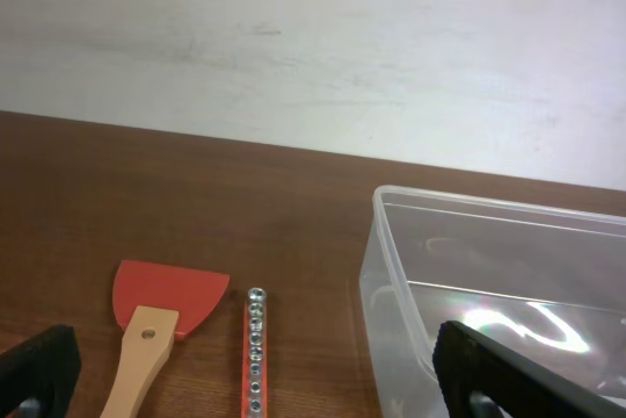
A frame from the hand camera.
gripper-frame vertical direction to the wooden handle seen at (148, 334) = down
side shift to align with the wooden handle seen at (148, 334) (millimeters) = 81 to the left
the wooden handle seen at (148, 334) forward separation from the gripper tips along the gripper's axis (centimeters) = 14
